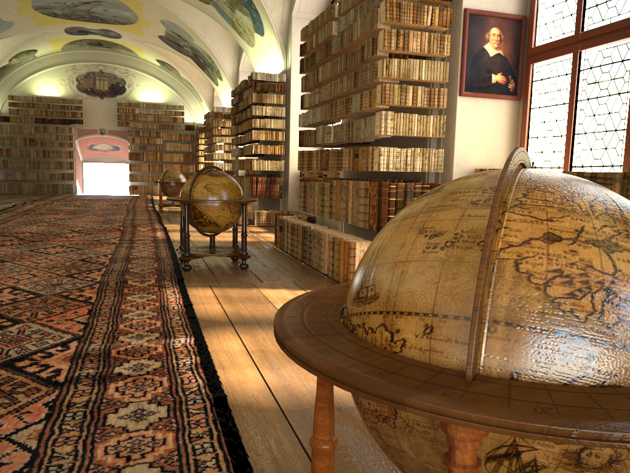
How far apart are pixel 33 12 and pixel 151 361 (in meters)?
22.0

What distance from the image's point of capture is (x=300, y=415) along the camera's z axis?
310cm

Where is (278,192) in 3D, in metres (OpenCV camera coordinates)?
(-0.95, -1.42, 14.09)

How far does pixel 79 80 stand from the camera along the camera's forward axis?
93.1ft

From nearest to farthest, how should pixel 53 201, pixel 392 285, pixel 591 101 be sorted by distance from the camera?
1. pixel 392 285
2. pixel 591 101
3. pixel 53 201

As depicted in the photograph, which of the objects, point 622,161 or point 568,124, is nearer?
point 622,161

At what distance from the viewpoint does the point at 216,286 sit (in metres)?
6.54

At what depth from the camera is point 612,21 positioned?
17.9 ft

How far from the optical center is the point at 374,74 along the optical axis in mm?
6524

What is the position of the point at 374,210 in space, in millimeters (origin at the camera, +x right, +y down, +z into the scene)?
(715, -442, 6501)

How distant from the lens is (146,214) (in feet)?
53.8

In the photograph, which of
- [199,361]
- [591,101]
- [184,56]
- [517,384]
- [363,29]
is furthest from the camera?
[184,56]

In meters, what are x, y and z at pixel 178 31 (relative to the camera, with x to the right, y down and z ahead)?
(-5.28, -8.31, 21.03)

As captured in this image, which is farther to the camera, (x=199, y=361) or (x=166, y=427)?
(x=199, y=361)

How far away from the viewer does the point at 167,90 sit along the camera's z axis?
97.4ft

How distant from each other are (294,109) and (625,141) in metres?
9.68

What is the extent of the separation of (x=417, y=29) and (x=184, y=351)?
5408 millimetres

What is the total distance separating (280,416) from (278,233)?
22.6 ft

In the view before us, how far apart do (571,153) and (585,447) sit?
5649 mm

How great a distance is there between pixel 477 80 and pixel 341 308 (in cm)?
579

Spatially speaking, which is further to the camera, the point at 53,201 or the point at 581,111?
the point at 53,201

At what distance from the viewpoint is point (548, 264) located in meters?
1.08

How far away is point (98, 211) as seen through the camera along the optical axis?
17116 millimetres
